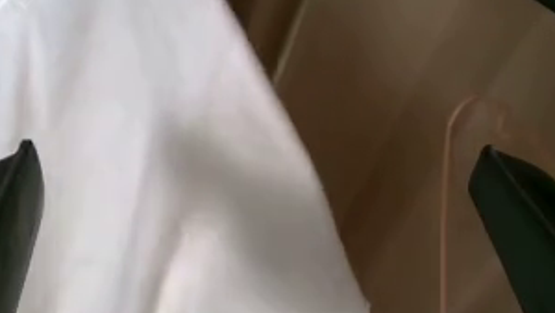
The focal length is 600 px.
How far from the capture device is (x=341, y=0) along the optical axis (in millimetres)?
551

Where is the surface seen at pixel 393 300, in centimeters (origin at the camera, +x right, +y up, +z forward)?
(13.0, -16.6, 69.4)

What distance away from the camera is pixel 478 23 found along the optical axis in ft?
1.55

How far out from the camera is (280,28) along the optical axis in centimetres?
61.4

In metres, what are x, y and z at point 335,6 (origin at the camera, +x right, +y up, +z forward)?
(0.050, 0.135, 0.558)

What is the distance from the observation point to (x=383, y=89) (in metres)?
0.57

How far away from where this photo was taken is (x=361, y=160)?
63.8cm

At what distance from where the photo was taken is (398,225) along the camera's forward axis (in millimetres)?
639

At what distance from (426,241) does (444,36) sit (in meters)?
0.22

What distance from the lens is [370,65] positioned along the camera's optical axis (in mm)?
568

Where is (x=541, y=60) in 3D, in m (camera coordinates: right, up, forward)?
(0.187, 0.068, 0.453)

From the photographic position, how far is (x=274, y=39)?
62.8cm

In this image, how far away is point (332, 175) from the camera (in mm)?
680
